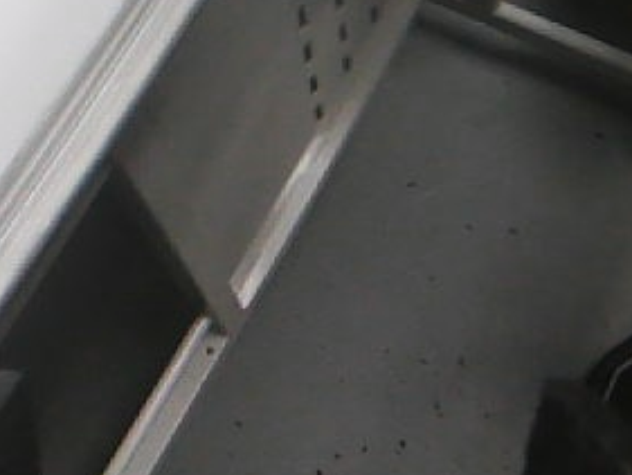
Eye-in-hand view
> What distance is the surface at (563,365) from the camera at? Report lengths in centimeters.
about 111.9 centimeters
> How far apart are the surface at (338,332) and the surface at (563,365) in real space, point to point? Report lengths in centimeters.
about 22.4 centimeters
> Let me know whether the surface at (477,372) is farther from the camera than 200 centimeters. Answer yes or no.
no
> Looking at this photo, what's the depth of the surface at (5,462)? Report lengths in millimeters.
about 98 millimeters
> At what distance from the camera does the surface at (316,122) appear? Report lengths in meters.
about 0.718 meters
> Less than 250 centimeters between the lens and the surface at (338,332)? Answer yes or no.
yes
